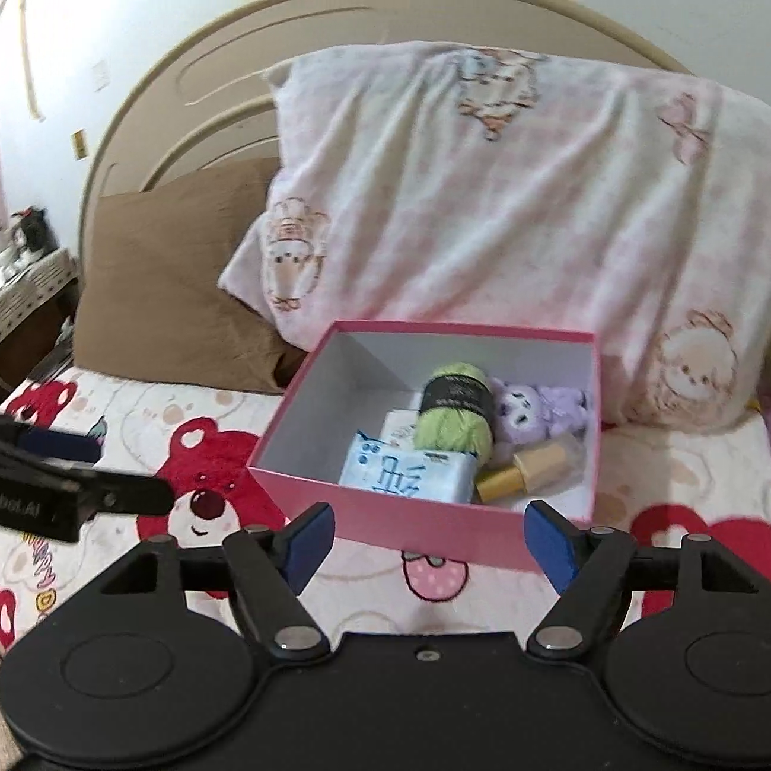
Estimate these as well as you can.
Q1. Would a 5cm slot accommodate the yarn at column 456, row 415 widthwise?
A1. no

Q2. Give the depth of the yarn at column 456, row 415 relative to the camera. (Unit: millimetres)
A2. ~403mm

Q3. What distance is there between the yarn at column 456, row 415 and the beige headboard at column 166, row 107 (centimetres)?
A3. ~75.4cm

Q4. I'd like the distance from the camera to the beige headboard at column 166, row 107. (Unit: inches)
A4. ~21.8in

